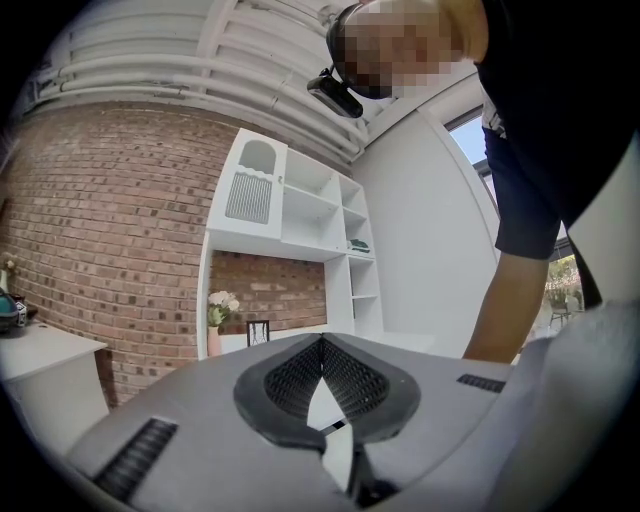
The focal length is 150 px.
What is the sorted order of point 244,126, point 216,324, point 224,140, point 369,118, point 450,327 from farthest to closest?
point 369,118
point 244,126
point 224,140
point 450,327
point 216,324

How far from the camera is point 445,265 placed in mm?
910

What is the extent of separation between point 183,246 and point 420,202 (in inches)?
67.36

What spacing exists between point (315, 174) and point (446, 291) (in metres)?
1.317

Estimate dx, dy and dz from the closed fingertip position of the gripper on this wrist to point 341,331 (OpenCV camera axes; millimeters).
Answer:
(115, 419, 770)

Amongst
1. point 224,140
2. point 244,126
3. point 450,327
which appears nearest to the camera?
point 450,327

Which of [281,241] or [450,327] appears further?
[450,327]

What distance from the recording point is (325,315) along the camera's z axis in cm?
109.8

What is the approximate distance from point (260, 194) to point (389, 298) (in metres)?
1.239

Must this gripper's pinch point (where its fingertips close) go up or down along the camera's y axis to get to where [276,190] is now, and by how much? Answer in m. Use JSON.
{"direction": "up", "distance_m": 0.391}

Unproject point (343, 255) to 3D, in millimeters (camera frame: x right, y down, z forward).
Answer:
(136, -4, 941)

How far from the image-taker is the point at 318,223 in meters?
1.168

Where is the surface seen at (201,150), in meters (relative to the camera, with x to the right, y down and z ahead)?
(-0.892, -0.785, 0.801)

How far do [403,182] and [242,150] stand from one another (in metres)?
1.335

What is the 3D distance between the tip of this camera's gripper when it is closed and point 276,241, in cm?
62.5

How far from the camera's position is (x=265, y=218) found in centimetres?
65.1

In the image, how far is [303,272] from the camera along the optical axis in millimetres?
1084

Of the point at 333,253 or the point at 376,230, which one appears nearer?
the point at 333,253

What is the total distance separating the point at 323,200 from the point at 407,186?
869 mm

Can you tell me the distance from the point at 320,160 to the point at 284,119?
59.2 centimetres

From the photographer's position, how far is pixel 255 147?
2.324 feet

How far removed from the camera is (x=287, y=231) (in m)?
0.995

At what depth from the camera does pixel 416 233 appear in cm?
111.4

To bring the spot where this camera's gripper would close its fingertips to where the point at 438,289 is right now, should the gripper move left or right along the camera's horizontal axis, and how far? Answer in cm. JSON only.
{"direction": "right", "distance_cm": 84.1}

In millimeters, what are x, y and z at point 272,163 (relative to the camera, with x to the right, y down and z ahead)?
(-279, -525, 752)

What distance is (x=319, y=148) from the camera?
1.553 m

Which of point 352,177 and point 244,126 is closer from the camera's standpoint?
point 244,126
